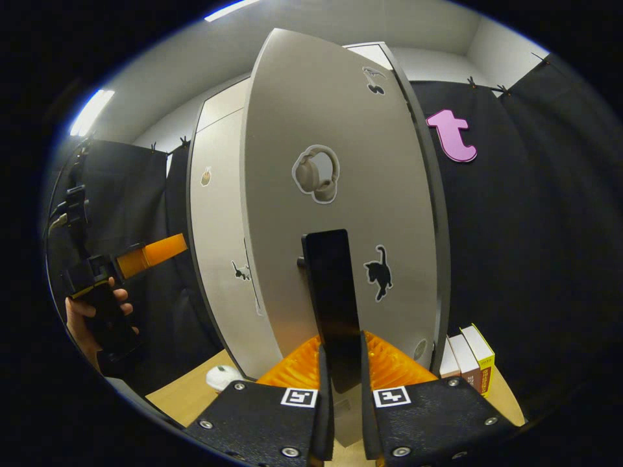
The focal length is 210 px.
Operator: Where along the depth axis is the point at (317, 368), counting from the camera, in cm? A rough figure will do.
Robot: 9 centimeters
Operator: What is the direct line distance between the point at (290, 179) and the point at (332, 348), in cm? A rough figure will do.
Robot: 14 centimeters
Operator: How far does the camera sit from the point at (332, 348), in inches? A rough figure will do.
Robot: 5 inches
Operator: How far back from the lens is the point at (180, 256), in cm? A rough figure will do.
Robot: 78 centimeters
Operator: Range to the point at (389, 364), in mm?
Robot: 85 millimeters
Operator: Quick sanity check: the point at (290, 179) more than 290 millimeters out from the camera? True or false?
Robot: False
